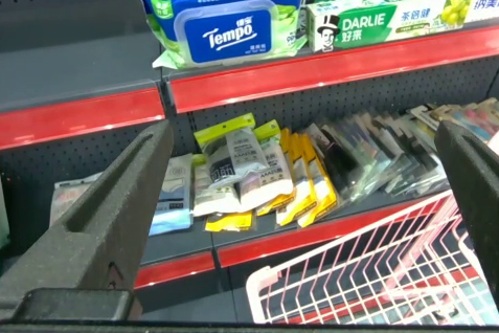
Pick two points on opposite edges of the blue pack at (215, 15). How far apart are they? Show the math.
Real size ≈ 16.9 cm
Endpoints: (147, 22), (298, 8)
Size in the image = √((298 - 147)² + (22 - 8)²) = 152 px
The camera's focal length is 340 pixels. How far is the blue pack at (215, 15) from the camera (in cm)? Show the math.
Distance = focal length · real size / size in the image = 340 · 16.9 / 152 = 37.8 cm
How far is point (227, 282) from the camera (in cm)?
103.0
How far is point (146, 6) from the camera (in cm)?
36.6
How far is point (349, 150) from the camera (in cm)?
81.3
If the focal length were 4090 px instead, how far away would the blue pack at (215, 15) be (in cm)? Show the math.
Distance = focal length · real size / size in the image = 4090 · 16.9 / 152 = 454.7 cm
